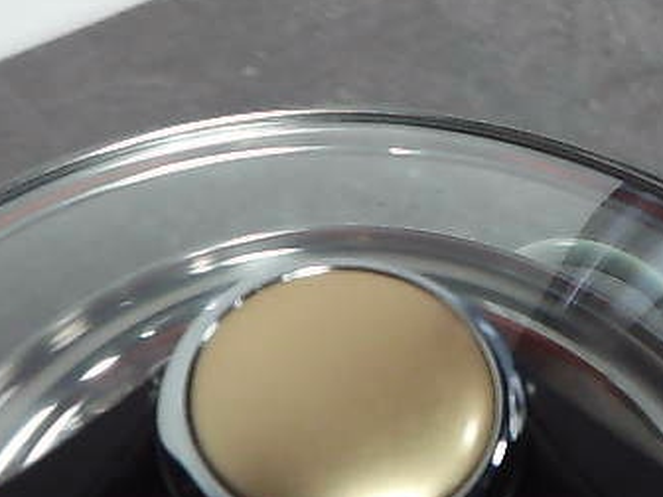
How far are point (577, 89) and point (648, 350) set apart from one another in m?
0.467

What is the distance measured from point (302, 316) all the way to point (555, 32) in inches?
23.58

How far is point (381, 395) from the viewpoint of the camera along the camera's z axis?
0.104 m

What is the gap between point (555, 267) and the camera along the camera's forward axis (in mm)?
186

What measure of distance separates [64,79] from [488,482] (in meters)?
0.599

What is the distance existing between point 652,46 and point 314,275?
595 mm

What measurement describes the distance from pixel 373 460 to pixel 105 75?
588 millimetres

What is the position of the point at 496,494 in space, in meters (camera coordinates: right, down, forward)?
(0.018, 0.027, 0.099)

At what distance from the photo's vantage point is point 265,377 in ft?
0.348

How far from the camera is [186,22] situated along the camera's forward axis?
69.1 centimetres

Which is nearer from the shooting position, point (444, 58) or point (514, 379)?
point (514, 379)

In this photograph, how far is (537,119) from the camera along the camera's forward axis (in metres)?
0.586

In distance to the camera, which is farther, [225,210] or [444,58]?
[444,58]

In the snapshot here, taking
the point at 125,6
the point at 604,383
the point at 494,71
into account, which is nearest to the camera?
the point at 604,383

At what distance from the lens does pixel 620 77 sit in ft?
2.019

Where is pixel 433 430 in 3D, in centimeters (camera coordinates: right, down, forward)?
(1.1, 2.0, 10.0)

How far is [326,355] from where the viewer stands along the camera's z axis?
4.24 inches

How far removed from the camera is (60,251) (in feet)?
0.618

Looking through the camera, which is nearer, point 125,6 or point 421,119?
point 421,119

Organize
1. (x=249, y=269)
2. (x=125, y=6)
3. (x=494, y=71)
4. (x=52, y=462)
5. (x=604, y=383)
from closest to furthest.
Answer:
(x=52, y=462) → (x=604, y=383) → (x=249, y=269) → (x=494, y=71) → (x=125, y=6)

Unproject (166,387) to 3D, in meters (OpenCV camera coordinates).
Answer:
(-0.019, 0.016, 0.106)

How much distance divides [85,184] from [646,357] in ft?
0.398

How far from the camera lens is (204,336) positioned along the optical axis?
110 millimetres
